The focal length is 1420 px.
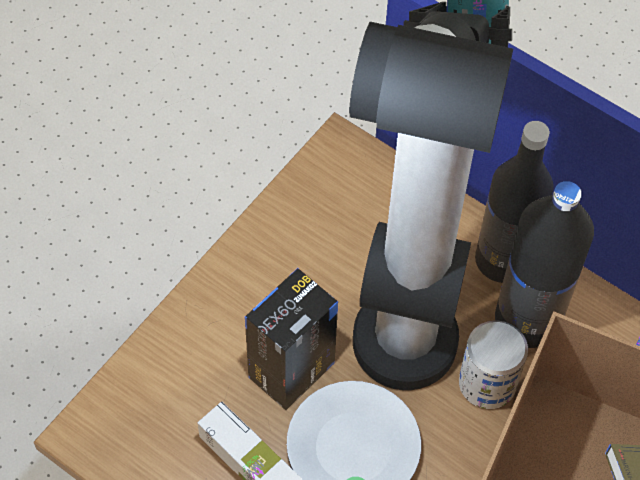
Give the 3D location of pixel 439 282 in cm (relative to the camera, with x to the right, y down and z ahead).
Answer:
(13.7, 4.9, 163.3)

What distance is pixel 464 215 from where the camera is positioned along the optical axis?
6.391 feet

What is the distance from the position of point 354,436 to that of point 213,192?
1103 mm

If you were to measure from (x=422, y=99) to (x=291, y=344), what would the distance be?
0.429m

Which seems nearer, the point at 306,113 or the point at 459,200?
the point at 459,200

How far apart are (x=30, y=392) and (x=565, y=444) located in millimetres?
1153

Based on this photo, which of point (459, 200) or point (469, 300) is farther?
point (469, 300)

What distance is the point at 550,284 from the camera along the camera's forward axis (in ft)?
5.572

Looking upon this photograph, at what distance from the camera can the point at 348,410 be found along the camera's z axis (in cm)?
179.5

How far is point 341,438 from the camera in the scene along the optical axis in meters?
1.777

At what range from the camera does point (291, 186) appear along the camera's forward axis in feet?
6.453

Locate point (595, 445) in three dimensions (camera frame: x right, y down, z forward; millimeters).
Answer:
(344, 257, 1779)

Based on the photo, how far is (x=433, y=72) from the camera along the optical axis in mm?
1327

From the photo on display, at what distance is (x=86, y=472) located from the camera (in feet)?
5.753

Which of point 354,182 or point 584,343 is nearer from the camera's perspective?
point 584,343

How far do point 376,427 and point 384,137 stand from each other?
0.632 metres

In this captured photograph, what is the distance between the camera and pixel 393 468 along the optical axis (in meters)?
1.753

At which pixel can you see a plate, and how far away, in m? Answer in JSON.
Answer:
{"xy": [353, 435], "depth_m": 1.780}
